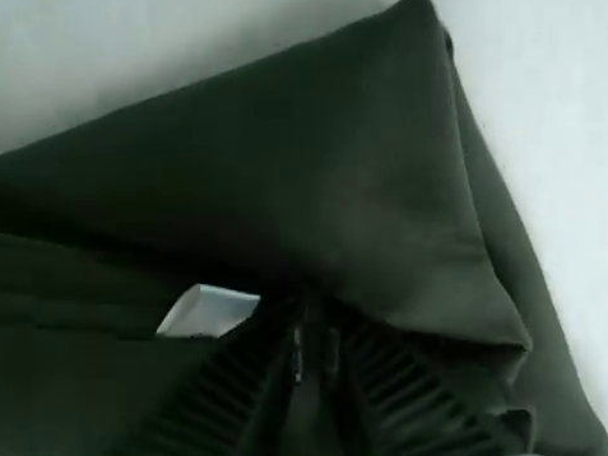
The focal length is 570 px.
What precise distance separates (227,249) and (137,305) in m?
0.026

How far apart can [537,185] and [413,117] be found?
37 mm

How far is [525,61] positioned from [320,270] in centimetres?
6.6

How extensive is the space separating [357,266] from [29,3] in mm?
89

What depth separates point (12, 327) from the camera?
141mm

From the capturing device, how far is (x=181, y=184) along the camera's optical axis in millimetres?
130

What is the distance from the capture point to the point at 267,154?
12.5 cm

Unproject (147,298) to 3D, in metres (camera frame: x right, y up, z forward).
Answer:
(-0.037, -0.017, 0.140)

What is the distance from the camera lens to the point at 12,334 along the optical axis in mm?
141

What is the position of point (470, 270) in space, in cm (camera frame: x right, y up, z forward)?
(3.9, -1.0, 13.1)

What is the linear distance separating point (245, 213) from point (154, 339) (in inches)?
1.51

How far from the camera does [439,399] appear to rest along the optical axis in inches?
3.73

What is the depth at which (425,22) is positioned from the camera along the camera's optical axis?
0.384 ft

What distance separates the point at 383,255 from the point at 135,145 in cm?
6.0

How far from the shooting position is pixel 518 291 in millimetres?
136

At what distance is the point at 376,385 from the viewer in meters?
0.100

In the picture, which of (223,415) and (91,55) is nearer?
(223,415)

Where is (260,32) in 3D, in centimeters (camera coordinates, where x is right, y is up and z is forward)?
(-0.9, 4.2, 12.5)

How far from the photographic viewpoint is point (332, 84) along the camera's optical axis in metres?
0.121

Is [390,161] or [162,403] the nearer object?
[162,403]

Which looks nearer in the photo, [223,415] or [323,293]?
[223,415]
